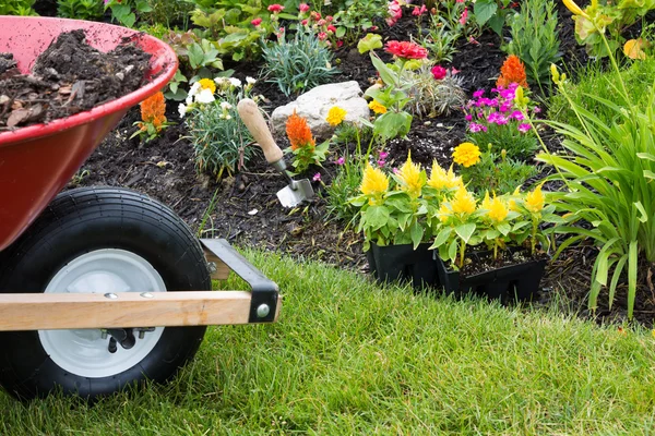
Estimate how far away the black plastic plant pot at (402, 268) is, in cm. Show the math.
Opposite edges: (368, 265), (436, 265)
Physical size ≈ 24.4 cm
Size in pixels = 436 − 368 = 68 px
Focal length ≈ 820 px
Distance = focal length × physical size / size in pixels = 820 × 24.4 / 68 = 294.2 cm
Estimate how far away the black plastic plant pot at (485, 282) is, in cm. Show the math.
Opposite edges: (438, 276), (540, 281)
Physical size ≈ 35.6 cm
Size in pixels = √((540 − 438)² + (281 − 276)²) = 102 px
Distance = focal length × physical size / size in pixels = 820 × 35.6 / 102 = 286.2 cm
